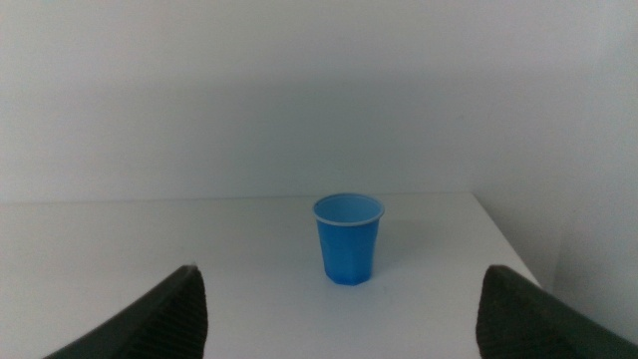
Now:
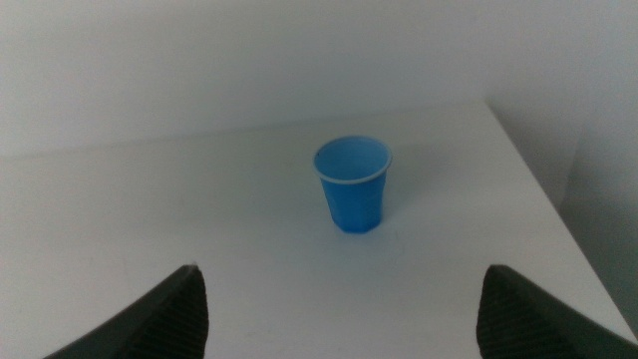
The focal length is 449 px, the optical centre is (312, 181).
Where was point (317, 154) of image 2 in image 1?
[316, 204]
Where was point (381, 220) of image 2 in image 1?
[370, 276]
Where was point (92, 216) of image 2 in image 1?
[91, 258]
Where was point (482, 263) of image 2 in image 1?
[468, 316]
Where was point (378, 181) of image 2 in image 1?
[371, 229]
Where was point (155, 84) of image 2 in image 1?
[172, 149]
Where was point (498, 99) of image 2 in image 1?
[484, 192]
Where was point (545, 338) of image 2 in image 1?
on the gripper
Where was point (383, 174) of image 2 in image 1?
[377, 220]
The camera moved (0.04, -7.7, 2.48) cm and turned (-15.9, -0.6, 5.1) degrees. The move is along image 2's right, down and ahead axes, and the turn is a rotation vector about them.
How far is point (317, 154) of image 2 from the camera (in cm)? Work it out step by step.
Match in image 1: (316, 204)
Lens distortion: small
Corrected for the turn = (316, 204) rotated by (15.9, 0.6, -5.1) degrees = (317, 77)
Shift in y = 77 − 154 = -77 px
Pixels from centre = 77 − 181 = -104 px
Depth = (focal length × move down − pixels from centre × move ahead) / shift = (449 × (-7.7) − (-104) × 2.48) / (-77) = (-3457.3 − (-257.92)) / (-77) = -3199.38 / (-77) = 41.6 cm
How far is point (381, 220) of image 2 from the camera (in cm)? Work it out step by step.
Match in image 1: (370, 276)
Lens distortion: small
Corrected for the turn = (370, 276) rotated by (15.9, 0.6, -5.1) degrees = (376, 145)
Shift in y = 145 − 220 = -75 px
Pixels from centre = 145 − 181 = -36 px
Depth = (focal length × move down − pixels from centre × move ahead) / shift = (449 × (-7.7) − (-36) × 2.48) / (-75) = (-3457.3 − (-89.28)) / (-75) = -3368.02 / (-75) = 44.9 cm
